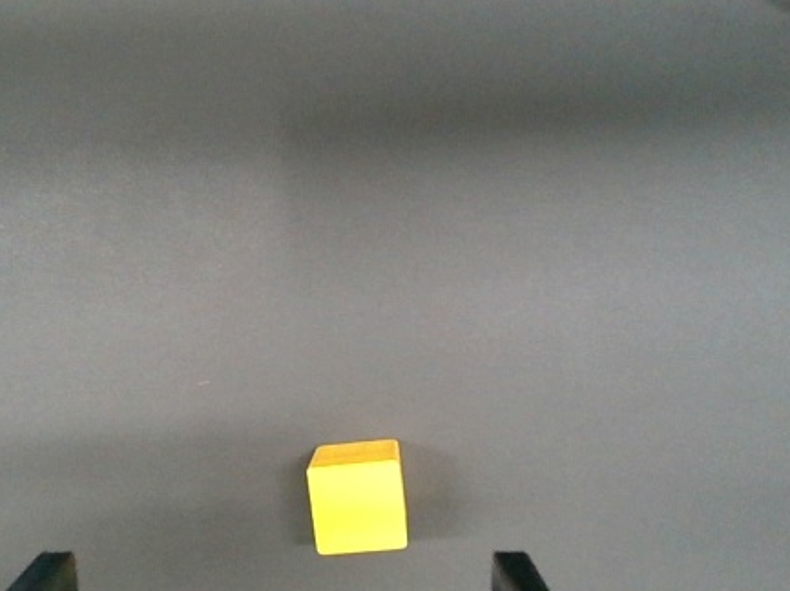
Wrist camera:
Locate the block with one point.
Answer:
(358,498)
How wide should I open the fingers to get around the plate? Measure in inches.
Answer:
This image doesn't seem to have a plate in it.
